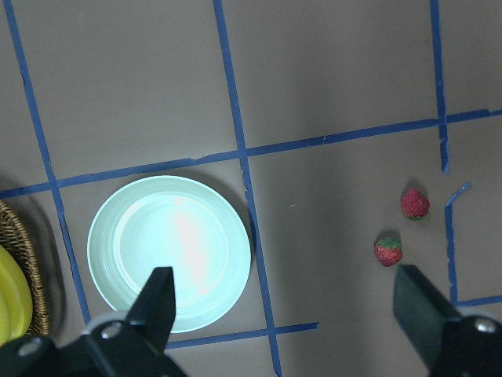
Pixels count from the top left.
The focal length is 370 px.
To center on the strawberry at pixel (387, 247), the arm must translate right.
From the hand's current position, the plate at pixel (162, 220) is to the left.
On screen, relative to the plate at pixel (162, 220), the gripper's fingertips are lower.
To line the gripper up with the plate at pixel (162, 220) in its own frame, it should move 13 cm to the left and 6 cm down.
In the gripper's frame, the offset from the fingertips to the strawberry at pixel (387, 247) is 14 cm to the right, 9 cm down and 27 cm forward.
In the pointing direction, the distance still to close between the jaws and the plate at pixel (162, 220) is 29 cm.
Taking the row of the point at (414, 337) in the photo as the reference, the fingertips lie above it.
